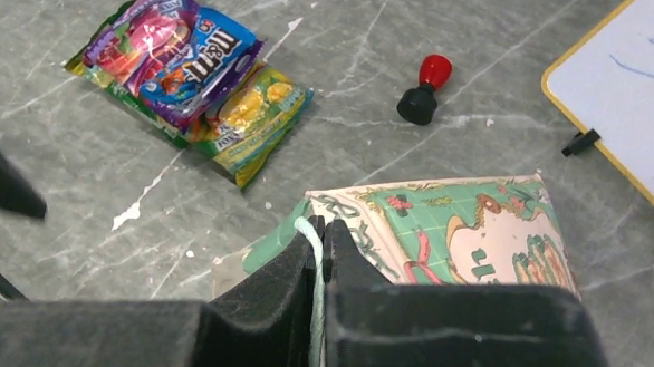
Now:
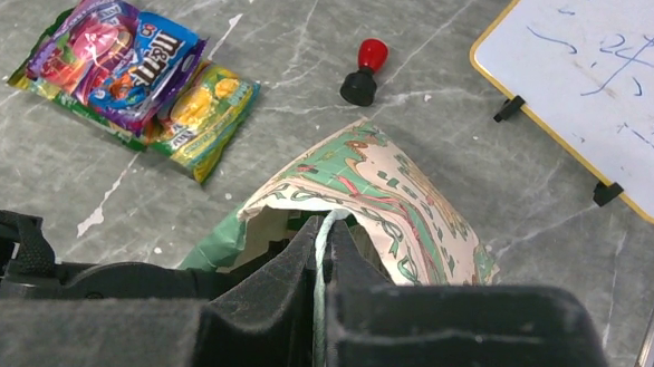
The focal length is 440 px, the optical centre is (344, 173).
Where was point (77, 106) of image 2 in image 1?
[128, 97]
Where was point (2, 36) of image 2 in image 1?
[66, 21]
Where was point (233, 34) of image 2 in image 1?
[291, 37]
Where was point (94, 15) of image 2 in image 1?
[155, 6]
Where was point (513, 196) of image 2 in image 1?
[577, 240]
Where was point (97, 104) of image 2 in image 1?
[147, 96]
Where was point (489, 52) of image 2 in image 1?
[563, 80]
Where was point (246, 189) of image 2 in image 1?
[287, 199]
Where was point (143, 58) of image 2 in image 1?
[198, 54]
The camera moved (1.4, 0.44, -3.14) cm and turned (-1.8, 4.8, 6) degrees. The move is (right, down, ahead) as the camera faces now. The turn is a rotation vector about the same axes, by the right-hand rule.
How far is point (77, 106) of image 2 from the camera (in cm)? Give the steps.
In image 1: (128, 97)
Lens distortion: small
Without the rotation = (128, 97) rotated by (1.8, -4.8, -6) degrees = (71, 105)
Shift in x = 71 - 77 = -6 px, too small to triangulate
Depth by eye ≈ 48.5 cm
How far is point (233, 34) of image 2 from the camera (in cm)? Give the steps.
In image 1: (291, 37)
Lens distortion: small
Without the rotation = (291, 37) rotated by (1.8, -4.8, -6) degrees = (237, 28)
Shift in y = 28 - 34 = -6 px, too small to triangulate
Depth by eye ≈ 55.2 cm
